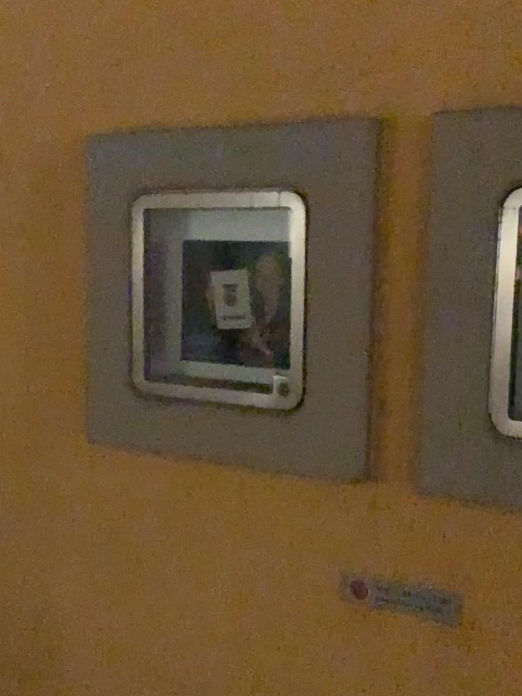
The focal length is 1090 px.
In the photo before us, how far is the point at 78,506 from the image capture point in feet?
8.43

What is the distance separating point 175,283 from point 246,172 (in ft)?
1.12

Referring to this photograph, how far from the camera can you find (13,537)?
8.83 feet

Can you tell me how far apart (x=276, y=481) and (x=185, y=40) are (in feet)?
3.09

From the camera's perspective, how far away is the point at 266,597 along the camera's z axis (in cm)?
231

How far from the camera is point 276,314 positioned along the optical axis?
228 cm

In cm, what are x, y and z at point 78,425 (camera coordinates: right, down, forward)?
(-43, 18, 254)

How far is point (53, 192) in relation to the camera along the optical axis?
2513 mm

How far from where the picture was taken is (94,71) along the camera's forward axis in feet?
7.97

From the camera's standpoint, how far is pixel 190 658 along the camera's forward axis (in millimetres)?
2428

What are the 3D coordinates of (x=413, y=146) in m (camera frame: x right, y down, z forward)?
(0.28, -0.37, 2.04)

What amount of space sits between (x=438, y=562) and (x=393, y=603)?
0.13m

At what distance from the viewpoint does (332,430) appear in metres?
2.14

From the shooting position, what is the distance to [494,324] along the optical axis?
6.43 feet

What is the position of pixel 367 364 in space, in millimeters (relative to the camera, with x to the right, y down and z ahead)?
(205, 33, 2114)
